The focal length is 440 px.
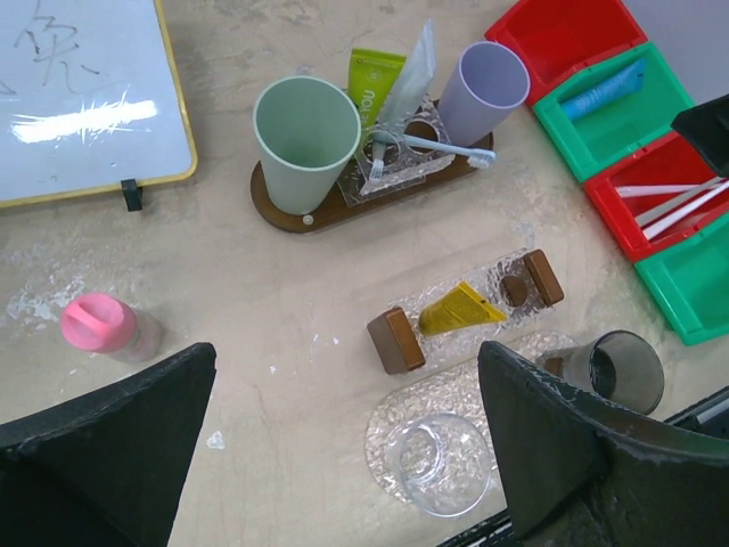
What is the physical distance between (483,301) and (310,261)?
0.214m

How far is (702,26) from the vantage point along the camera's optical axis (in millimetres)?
636

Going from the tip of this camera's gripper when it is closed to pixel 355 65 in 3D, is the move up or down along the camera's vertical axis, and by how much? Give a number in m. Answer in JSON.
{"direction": "up", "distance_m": 0.202}

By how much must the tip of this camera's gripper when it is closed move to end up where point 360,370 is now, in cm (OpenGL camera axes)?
(-0.2, -7.5, -32.4)

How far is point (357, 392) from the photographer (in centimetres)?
46.6

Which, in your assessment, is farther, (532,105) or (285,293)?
(532,105)

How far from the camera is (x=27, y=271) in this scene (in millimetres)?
422

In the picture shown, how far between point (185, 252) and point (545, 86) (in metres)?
0.488

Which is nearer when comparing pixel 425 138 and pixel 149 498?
pixel 149 498

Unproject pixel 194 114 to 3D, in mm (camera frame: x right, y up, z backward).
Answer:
(-200, 185, -500)

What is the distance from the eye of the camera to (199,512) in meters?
0.407

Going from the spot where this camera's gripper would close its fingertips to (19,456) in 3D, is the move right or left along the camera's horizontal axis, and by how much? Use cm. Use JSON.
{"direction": "left", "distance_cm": 4.3}

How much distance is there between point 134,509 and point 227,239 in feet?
1.319

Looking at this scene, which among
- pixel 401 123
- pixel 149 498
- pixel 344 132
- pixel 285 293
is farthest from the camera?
pixel 285 293

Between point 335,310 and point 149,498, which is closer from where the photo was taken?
point 149,498

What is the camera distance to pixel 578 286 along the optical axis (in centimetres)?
56.2

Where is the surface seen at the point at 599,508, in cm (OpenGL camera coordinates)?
(3.7, -3.8, -7.1)

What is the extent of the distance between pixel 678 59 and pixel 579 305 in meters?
0.444

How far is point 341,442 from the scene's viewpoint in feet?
1.478

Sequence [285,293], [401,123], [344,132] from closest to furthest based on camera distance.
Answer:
[344,132] → [401,123] → [285,293]

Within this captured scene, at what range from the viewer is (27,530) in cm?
6.6

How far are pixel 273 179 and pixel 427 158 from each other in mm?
150

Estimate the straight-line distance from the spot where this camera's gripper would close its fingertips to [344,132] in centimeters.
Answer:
28.7

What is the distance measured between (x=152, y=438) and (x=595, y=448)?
94mm

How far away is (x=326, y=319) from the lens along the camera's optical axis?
1.567ft

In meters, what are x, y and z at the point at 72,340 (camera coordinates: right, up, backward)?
(-0.209, -0.044, -0.307)

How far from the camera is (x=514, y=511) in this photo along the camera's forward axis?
0.112 m
